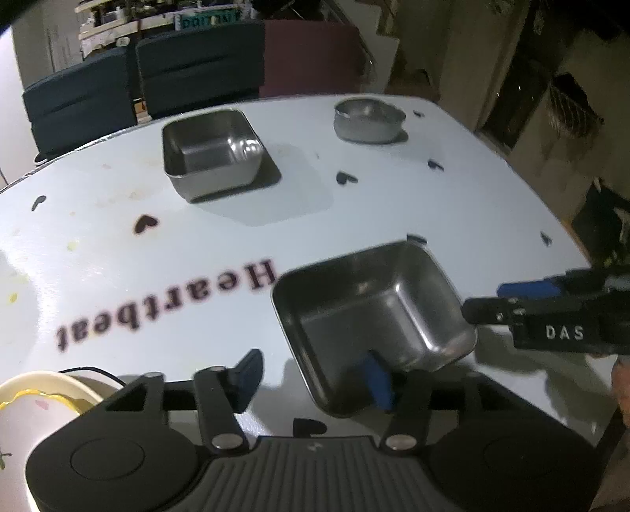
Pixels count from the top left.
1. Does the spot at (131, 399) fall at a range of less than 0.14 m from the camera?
yes
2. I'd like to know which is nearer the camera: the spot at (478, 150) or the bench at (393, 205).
The bench at (393, 205) is in front.
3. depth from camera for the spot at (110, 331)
Somewhere near 0.195 m.
